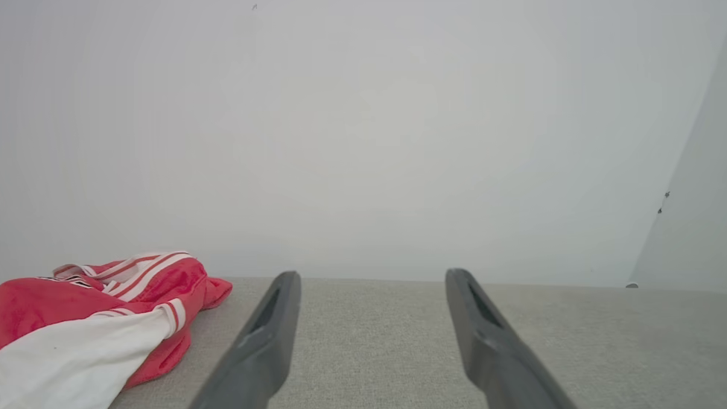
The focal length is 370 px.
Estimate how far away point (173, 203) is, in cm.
56.7
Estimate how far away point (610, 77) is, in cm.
60.2
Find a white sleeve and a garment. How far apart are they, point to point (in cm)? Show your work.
White sleeve: at (50, 382), depth ≈ 24.2 cm
Garment: at (20, 380), depth ≈ 23.8 cm
Gap across the image ≈ 1.9 cm
Depth gap = 24.2 - 23.8 = 0.4 cm
Distance = √(gap across the image² + depth gap²) = √(1.9² + 0.4²) = 1.9 cm
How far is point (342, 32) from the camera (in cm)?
51.9
